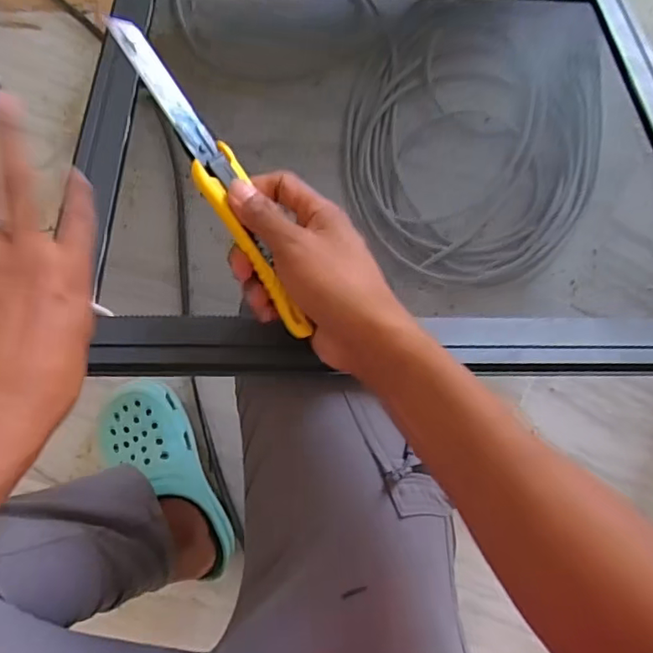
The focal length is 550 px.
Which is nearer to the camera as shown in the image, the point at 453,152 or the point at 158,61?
the point at 158,61

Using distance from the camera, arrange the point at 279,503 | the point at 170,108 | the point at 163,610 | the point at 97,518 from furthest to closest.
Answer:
the point at 163,610 → the point at 97,518 → the point at 279,503 → the point at 170,108

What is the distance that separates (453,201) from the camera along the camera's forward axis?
0.654 metres

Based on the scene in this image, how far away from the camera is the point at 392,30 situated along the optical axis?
0.641 meters

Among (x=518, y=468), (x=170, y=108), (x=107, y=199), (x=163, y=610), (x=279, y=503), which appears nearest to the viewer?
(x=518, y=468)

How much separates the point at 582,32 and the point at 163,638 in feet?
2.866

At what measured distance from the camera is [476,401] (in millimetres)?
286

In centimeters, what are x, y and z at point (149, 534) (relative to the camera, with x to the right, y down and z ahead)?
(-17.1, 20.1, 52.8)

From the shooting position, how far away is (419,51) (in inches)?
25.18

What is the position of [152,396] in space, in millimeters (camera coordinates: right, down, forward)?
(-204, 82, 638)

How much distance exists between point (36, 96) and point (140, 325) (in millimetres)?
474

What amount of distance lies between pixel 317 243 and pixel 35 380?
0.163m

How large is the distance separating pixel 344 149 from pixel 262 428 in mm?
389

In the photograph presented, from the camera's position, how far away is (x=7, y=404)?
0.267 metres

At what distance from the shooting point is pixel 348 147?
2.141 feet

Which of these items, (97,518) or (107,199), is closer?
(107,199)

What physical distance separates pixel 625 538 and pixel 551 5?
23.34 inches

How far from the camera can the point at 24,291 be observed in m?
0.284

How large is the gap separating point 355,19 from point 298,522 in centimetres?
57.1

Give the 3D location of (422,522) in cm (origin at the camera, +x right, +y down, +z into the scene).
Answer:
(6.7, 13.7, 38.3)

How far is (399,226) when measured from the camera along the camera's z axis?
64.5 centimetres

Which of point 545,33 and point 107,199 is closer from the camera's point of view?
point 107,199

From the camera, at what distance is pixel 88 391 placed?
672 millimetres
